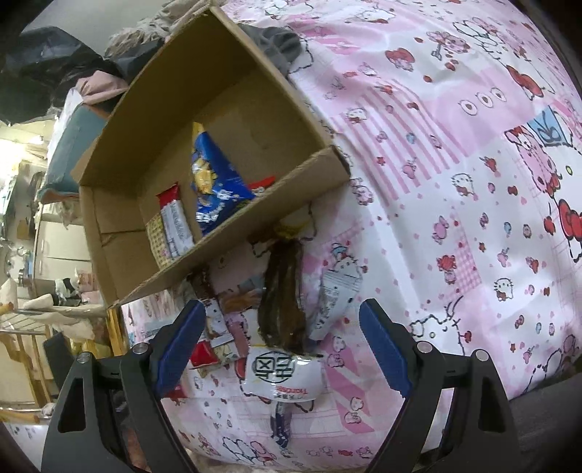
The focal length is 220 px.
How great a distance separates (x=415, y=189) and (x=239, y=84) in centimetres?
21.3

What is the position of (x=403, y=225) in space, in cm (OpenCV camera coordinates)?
(8.6, -1.2, 14.3)

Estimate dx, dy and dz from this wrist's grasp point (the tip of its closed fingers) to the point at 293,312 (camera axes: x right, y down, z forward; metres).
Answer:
(0.007, 0.015, 0.028)

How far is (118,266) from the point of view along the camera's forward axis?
0.232 m

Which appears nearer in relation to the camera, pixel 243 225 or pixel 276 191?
pixel 276 191

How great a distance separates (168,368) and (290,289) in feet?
0.359

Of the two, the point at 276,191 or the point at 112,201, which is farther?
the point at 112,201

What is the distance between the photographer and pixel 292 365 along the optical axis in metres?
0.150

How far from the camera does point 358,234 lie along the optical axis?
16.4 cm

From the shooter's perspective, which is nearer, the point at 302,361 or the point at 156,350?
the point at 156,350

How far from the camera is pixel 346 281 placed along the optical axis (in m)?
0.155

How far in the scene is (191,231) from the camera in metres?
0.248

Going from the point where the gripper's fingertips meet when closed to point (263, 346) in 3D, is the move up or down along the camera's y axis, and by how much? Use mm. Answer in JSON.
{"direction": "down", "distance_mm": 52}

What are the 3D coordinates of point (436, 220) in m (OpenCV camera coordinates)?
(0.106, -0.015, 0.128)

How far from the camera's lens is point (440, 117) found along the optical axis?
123 millimetres

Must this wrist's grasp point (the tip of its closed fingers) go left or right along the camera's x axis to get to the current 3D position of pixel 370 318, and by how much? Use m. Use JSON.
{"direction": "right", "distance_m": 0.040}

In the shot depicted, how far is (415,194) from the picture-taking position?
13.7 centimetres

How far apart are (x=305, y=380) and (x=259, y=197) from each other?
12.9 centimetres

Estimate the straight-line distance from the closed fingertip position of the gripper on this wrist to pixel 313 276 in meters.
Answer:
0.057

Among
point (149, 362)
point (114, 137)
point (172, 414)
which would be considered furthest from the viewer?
point (172, 414)

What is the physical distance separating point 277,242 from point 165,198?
16.2 centimetres

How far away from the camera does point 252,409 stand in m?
0.184

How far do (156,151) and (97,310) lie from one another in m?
1.543

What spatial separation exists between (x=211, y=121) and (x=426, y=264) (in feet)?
0.844

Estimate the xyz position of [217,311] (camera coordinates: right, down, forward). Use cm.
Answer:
(-6.8, 7.3, 22.1)

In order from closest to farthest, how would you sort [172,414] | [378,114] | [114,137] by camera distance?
[378,114] < [114,137] < [172,414]

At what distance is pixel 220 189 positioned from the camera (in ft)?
0.600
